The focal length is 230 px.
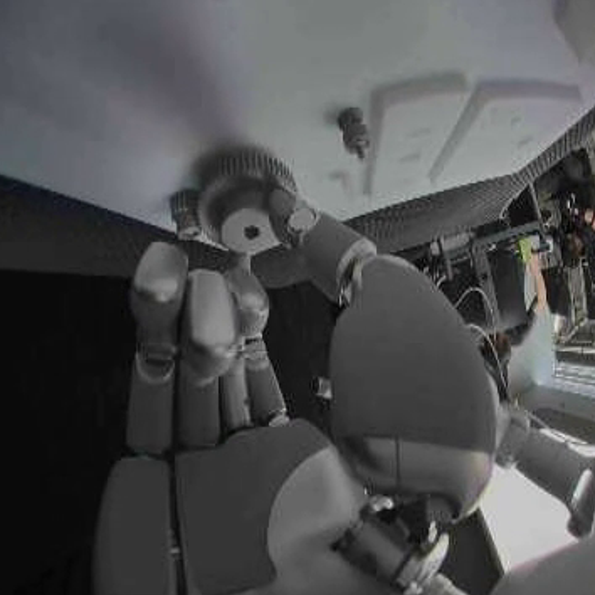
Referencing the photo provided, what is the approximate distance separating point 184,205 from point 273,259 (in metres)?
0.241

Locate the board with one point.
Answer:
(147, 7)

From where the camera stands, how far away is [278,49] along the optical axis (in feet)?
0.204

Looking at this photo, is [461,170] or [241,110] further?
[461,170]

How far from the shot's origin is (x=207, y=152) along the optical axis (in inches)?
4.01

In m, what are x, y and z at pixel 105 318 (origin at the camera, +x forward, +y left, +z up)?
(0.424, 0.457, -0.042)

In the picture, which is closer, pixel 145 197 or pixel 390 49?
pixel 390 49

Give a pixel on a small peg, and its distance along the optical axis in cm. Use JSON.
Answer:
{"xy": [350, 130], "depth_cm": 9.8}

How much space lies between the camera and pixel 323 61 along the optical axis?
2.75 inches

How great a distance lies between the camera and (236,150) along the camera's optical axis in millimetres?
108

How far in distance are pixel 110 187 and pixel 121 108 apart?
50 millimetres

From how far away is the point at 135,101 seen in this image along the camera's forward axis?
60 mm

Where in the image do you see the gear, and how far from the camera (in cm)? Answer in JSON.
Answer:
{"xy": [246, 210], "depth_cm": 11.6}

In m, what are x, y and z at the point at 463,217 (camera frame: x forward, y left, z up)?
(0.371, -0.327, 0.124)

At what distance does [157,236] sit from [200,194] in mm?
86

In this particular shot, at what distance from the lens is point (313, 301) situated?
2230mm

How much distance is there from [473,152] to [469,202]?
19.1cm

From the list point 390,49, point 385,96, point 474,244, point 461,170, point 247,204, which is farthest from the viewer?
point 474,244

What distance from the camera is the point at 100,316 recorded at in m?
0.416

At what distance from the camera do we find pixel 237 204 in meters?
0.115
